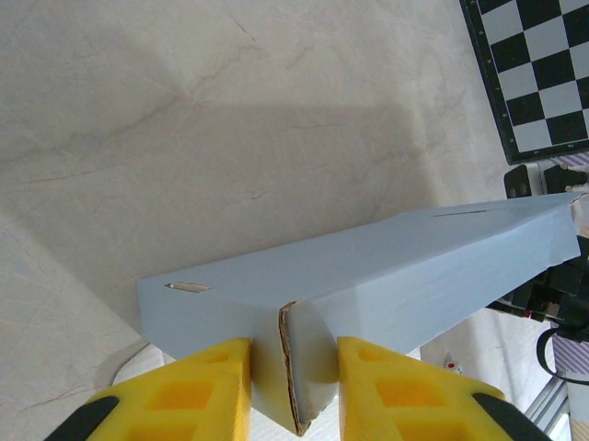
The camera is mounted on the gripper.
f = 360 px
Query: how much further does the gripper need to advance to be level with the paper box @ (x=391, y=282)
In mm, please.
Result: 22 mm
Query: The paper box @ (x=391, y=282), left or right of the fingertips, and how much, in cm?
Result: 3.0 cm right
